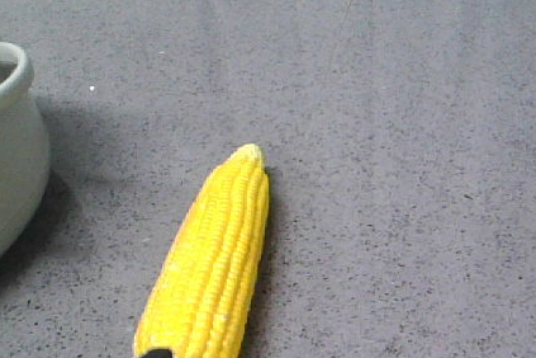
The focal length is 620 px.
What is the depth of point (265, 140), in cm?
47.3
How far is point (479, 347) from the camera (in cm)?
33.7
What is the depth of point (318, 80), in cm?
53.1
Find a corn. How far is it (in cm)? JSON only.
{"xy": [194, 316], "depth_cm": 29.7}
